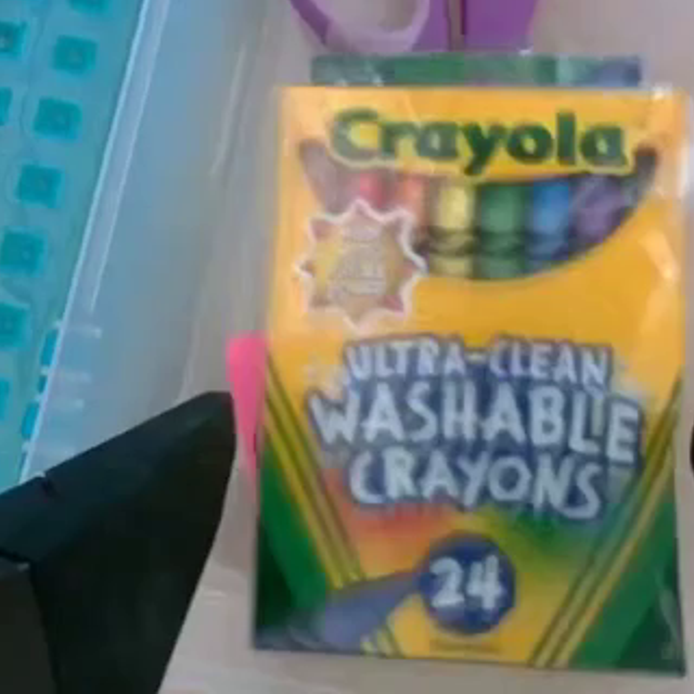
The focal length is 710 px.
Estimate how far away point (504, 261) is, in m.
0.12
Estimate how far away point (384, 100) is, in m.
0.12
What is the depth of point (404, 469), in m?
0.11
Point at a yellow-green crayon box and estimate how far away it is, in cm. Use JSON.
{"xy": [469, 543], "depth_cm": 11.3}
